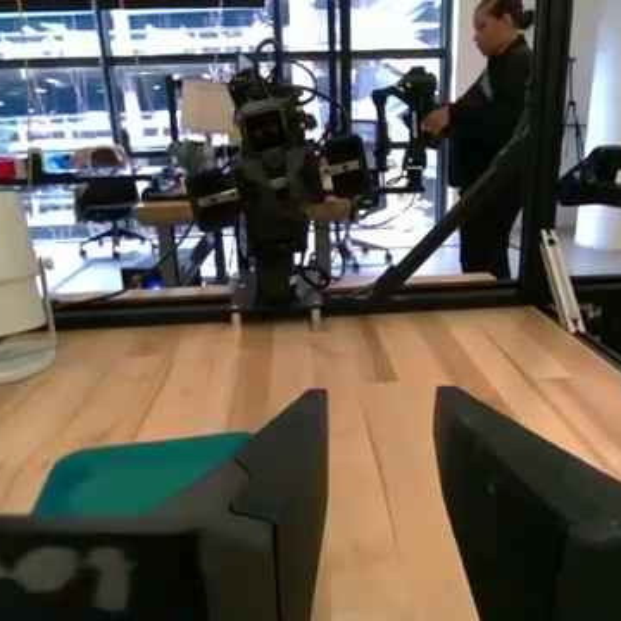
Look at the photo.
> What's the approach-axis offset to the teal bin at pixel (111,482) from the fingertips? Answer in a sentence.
For the fingertips to be even with the teal bin at pixel (111,482), the arm must advance 193 millimetres.
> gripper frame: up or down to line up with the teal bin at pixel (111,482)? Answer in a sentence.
To aim directly at the teal bin at pixel (111,482), the end effector must shift, in its own frame, down.
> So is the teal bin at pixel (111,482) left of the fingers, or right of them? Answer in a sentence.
The teal bin at pixel (111,482) is positioned to the gripper's left.
